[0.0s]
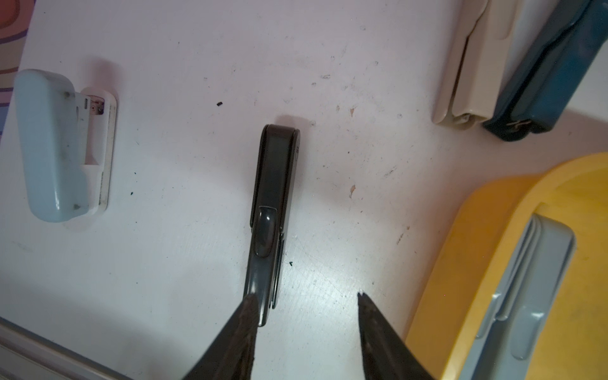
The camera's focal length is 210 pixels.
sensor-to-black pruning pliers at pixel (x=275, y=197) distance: 154 mm
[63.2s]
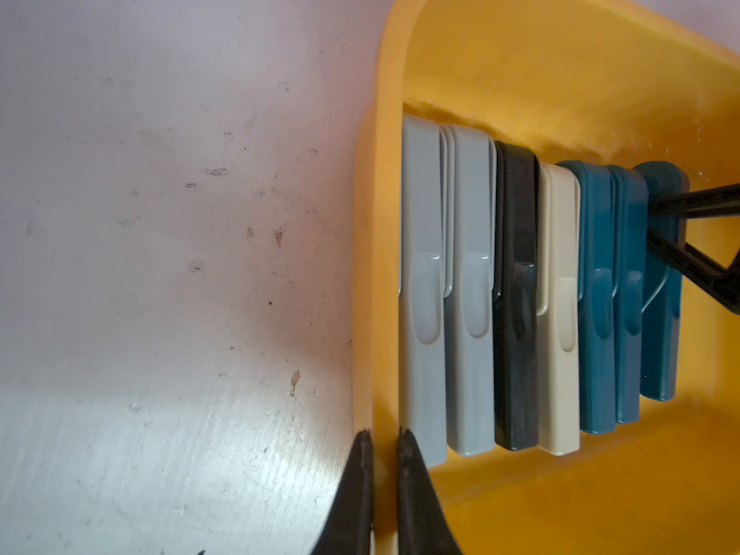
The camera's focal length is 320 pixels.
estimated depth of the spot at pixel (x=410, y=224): 121 mm
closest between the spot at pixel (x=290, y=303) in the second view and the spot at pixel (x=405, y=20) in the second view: The spot at pixel (x=405, y=20) in the second view
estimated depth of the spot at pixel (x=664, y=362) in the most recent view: 184 mm
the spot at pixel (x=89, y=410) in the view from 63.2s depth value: 121 mm
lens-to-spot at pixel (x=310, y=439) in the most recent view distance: 151 mm
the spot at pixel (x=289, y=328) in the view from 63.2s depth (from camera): 145 mm
